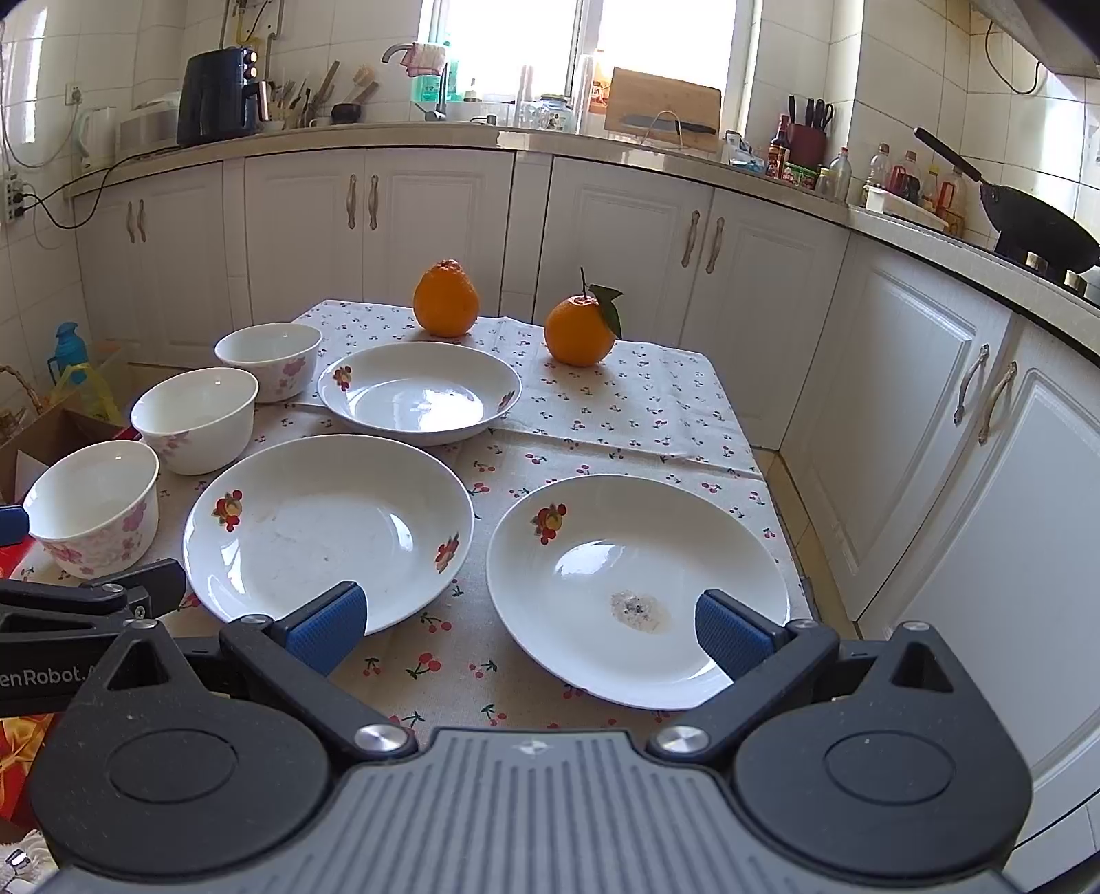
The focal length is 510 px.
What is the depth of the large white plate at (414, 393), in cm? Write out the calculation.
Physical span: about 17.6 cm
Edges: (319, 394), (520, 394)
Apparent span = 520 - 319 = 201 px
Distance = focal length * physical span / apparent span = 510 * 17.6 / 201 = 44.7 cm
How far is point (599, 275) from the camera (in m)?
1.168
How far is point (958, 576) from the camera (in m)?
0.591
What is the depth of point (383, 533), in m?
0.320
